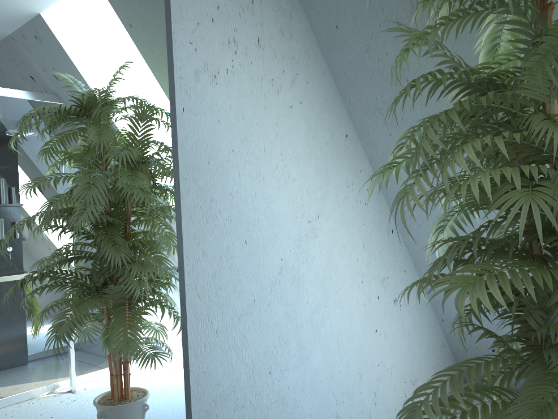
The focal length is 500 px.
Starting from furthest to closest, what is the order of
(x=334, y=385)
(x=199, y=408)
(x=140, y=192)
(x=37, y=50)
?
(x=334, y=385) → (x=199, y=408) → (x=140, y=192) → (x=37, y=50)

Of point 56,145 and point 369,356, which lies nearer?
point 56,145

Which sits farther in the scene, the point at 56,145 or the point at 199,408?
the point at 199,408

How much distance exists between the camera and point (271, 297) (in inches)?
77.0

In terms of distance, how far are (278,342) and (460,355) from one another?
1701mm

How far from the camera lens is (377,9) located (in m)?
2.01

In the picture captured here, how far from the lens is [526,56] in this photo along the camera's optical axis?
117 cm

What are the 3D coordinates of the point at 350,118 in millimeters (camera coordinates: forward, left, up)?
(2427, -344, 439)

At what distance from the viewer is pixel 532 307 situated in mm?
1197

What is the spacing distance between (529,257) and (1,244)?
1319 millimetres

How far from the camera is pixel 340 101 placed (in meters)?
2.37

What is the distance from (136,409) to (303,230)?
958 millimetres

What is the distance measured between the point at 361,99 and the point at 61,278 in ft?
5.03

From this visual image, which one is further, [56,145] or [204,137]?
[204,137]

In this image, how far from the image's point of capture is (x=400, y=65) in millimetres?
1325

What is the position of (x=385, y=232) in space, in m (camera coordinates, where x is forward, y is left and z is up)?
(2.63, -0.56, -0.12)

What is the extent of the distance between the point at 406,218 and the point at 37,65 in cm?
191

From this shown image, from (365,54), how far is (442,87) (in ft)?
1.17

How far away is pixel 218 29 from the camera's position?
181 cm

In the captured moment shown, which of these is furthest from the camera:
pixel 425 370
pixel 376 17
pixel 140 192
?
pixel 425 370

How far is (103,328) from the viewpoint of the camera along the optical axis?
1.45 meters

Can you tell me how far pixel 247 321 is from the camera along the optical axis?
1855 millimetres

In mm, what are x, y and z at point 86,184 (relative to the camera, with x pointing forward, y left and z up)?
(1428, 545, 71)
